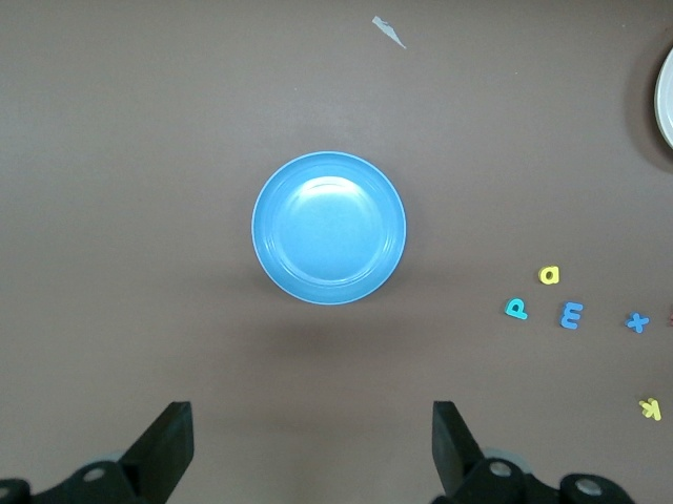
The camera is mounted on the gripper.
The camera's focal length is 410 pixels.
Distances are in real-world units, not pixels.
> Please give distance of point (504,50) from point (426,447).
21.9 in
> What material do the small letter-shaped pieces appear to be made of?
Plastic or foam
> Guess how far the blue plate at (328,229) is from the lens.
21.4 in
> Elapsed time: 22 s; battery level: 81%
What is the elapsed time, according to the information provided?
22 seconds
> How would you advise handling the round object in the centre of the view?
Grip it gently by its raised rim and keep it level while lifting.
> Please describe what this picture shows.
A blue plate lies on a plain grey-brown surface with several small colourful letter-shaped pieces to its right, part of a pale round object at the right edge, and two dark gripper fingers at the bottom.
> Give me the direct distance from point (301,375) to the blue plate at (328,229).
8.3 in
